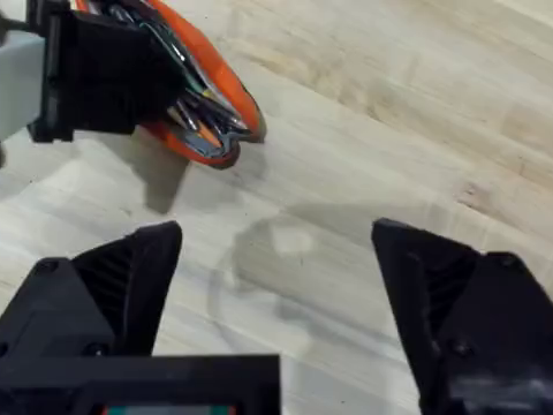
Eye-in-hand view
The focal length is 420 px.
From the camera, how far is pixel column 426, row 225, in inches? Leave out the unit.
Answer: 18.8
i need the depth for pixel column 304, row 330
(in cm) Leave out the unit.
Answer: 47.6
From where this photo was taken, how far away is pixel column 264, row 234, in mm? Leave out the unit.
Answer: 474
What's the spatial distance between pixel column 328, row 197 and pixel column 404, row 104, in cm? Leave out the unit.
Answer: 13.7
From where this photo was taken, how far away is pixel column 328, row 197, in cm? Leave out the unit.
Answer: 47.5
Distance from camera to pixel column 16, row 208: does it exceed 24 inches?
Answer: No
